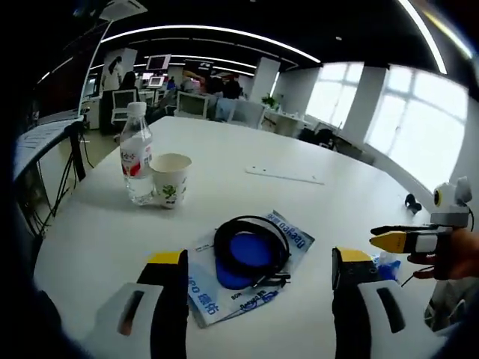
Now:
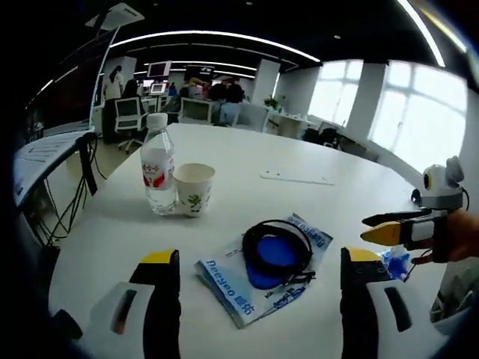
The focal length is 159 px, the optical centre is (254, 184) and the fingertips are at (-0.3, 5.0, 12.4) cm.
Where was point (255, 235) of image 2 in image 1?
[229, 231]
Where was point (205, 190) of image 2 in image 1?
[180, 181]
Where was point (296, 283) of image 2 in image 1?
[269, 286]
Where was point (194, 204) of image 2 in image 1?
[169, 195]
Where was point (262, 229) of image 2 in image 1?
[236, 225]
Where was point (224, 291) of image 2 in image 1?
[188, 287]
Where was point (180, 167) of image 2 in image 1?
[159, 156]
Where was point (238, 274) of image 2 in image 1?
[206, 271]
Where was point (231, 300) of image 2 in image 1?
[194, 297]
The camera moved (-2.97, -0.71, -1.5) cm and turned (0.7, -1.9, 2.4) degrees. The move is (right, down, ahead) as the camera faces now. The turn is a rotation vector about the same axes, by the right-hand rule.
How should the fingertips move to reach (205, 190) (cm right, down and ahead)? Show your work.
Same point in image 1: (180, 181)
Lens distortion: too large to triangulate
Estimated depth: about 25.5 cm
Right of the camera: about -8.2 cm
Down from the camera: about 0.9 cm
From the fingertips = (right, down, depth) - fingertips = (-8.2, 0.9, 25.5) - (-0.3, 5.0, 12.4) = (-7.9, -4.1, 13.1) cm
Would the fingertips close on that exact spot? no
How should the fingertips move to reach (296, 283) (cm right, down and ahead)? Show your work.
Same point in image 1: (269, 286)
Lens distortion: too large to triangulate
Estimated depth: about 19.3 cm
Right of the camera: about 6.1 cm
Down from the camera: about 14.4 cm
From the fingertips = (right, down, depth) - fingertips = (6.1, 14.4, 19.3) - (-0.3, 5.0, 12.4) = (6.4, 9.4, 6.9) cm
Would the fingertips close on that exact spot? no
